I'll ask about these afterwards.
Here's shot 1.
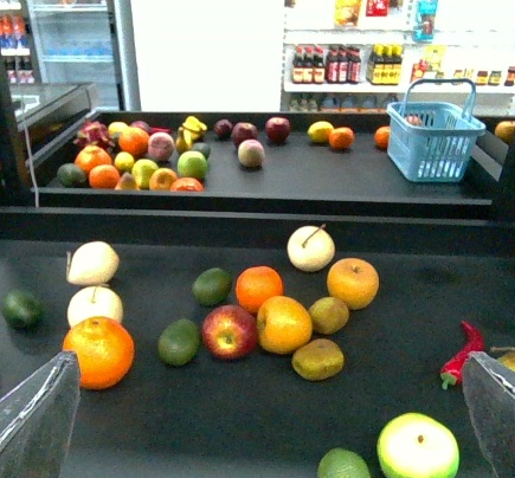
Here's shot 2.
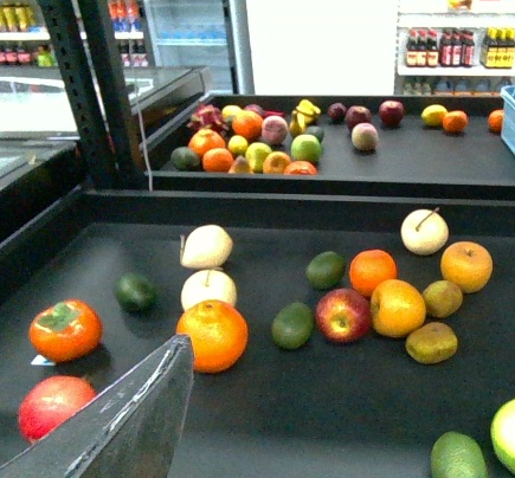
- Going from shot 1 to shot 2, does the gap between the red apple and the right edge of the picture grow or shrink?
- shrink
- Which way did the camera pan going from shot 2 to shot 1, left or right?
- right
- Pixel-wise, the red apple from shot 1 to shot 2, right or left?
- right
